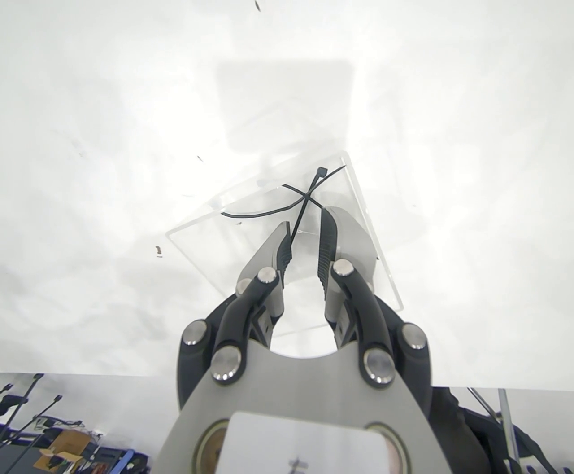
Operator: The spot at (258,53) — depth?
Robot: The spot at (258,53) appears at a camera distance of 94 millimeters.
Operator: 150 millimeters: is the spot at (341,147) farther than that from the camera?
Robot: No
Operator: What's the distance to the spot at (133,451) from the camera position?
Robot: In this image, the depth of the spot at (133,451) is roughly 3025 millimeters.
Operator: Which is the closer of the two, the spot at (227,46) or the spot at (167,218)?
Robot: Comparing how far the spot at (227,46) and the spot at (167,218) are from the camera, the nearer is the spot at (227,46).
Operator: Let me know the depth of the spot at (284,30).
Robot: Along the camera's viewing axis, the spot at (284,30) is 89 millimeters out.
